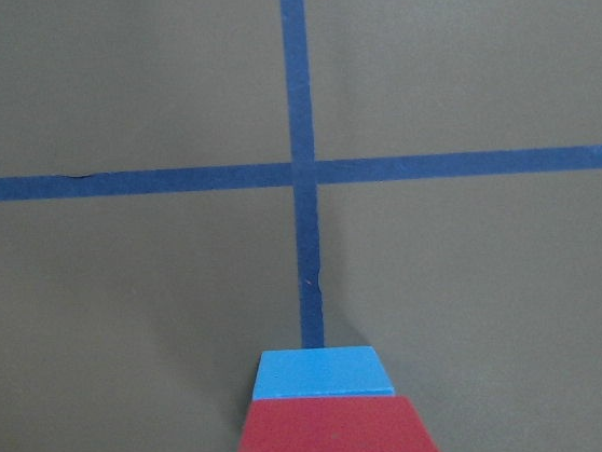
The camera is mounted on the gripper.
* **nearer of pixel (314, 412) and pixel (244, 317):** pixel (314, 412)
* **measured depth of pixel (234, 118):** 0.215 m
* **pixel (64, 441) z-depth:** 0.226 m
